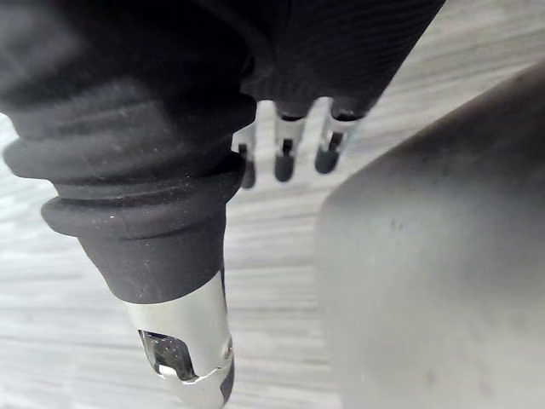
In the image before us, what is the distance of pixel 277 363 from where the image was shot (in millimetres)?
590

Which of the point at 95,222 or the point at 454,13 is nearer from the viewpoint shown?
the point at 95,222

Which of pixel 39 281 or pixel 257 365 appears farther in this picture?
pixel 39 281

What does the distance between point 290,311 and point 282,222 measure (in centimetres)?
20.6

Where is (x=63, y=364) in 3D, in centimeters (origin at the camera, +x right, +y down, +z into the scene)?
(-66.7, 49.5, 83.6)

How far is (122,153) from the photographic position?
5.2cm

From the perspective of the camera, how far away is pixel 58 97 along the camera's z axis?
42mm

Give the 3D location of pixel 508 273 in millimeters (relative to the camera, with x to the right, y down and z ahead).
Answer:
(113, 28, 119)

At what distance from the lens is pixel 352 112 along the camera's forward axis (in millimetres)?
127

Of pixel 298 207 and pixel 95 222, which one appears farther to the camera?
pixel 298 207

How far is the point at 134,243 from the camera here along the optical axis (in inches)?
2.63

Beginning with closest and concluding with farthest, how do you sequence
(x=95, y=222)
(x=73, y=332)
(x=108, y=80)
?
(x=108, y=80), (x=95, y=222), (x=73, y=332)

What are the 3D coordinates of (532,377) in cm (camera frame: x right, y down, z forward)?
(11.6, 7.1, 10.7)

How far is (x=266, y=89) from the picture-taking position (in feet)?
0.316

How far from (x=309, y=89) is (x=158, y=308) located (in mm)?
97

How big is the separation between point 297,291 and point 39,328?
0.938 m

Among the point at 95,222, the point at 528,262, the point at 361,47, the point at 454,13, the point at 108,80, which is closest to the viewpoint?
the point at 108,80

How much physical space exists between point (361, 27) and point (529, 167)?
4.28 inches

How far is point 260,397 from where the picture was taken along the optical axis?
595 mm

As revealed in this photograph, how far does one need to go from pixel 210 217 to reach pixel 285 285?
1.822ft

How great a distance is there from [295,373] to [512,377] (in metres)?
0.541

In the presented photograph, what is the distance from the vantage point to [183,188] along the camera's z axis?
0.064 metres

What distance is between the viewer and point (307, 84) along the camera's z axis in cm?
10.0
